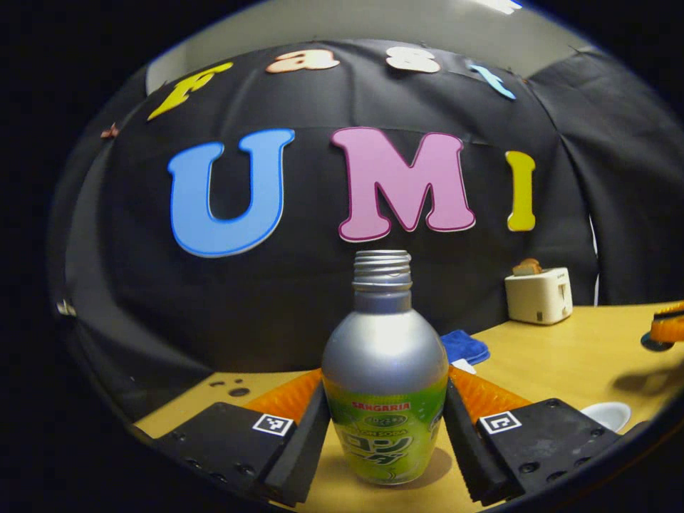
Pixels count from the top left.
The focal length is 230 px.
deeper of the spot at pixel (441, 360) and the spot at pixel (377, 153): The spot at pixel (377, 153)
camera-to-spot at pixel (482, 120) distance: 501 mm
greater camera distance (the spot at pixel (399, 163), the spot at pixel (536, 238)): The spot at pixel (536, 238)
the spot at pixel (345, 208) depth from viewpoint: 480 mm
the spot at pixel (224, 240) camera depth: 454 mm
